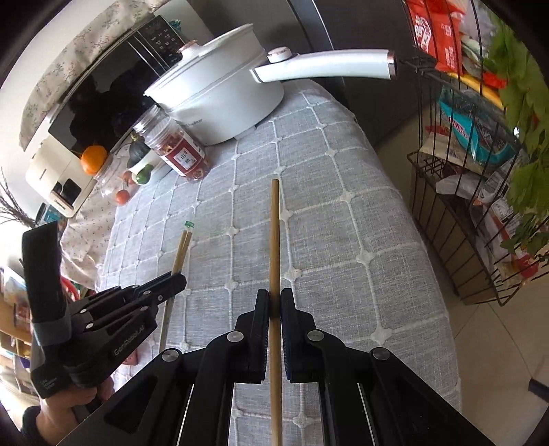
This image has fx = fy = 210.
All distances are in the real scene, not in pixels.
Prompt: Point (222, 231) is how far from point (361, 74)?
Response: Around 26.7 cm

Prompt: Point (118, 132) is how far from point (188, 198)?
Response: Around 39.3 cm

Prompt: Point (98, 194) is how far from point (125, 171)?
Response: Around 22.0 cm

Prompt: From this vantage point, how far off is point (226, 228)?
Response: Around 26.2 cm

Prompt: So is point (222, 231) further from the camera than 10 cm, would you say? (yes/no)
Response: Yes

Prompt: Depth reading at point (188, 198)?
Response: Around 33.0 cm

